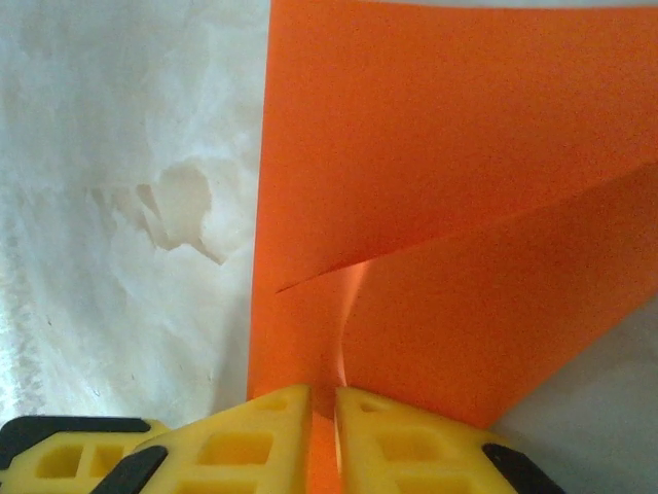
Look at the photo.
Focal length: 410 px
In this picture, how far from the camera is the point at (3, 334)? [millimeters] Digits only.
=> 299
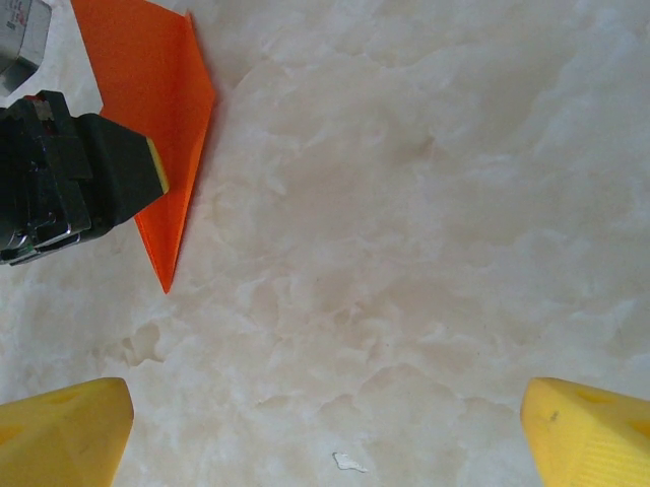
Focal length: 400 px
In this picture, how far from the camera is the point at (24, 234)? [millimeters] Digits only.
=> 184
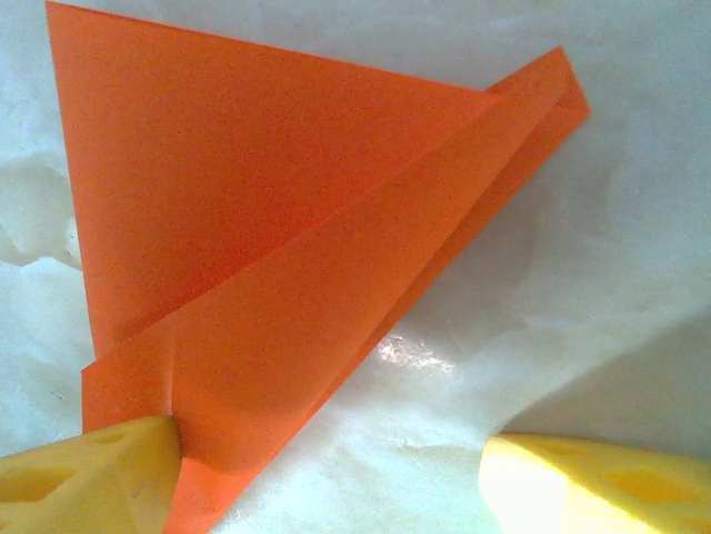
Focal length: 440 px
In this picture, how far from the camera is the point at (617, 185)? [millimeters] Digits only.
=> 64
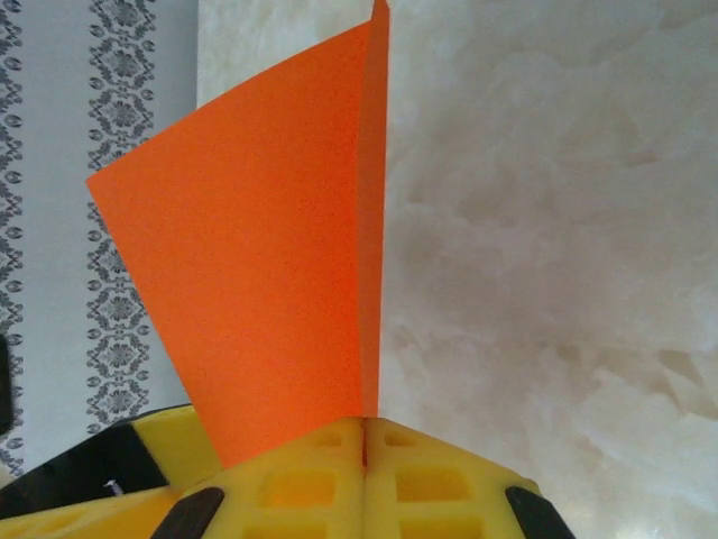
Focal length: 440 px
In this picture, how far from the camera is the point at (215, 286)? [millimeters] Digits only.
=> 102
